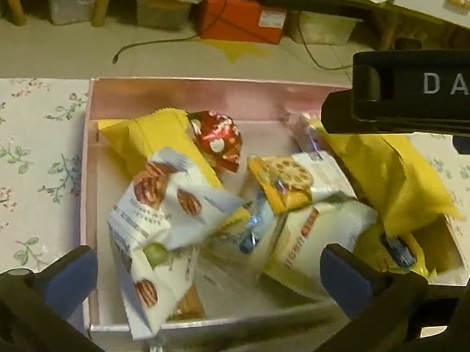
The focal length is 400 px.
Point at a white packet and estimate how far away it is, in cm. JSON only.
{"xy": [169, 209], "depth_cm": 18.0}
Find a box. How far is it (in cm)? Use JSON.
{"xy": [225, 18], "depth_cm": 100.3}
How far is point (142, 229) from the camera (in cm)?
17.5
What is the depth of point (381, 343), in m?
0.065
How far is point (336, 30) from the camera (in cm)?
108.9
